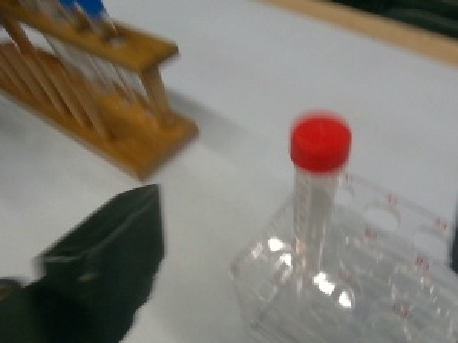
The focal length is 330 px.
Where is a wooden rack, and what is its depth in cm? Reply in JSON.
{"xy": [120, 118], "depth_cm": 28.9}
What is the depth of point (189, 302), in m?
0.202
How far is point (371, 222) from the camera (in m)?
0.155
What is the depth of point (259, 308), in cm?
19.7
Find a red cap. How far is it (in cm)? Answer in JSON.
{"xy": [320, 140], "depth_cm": 10.8}
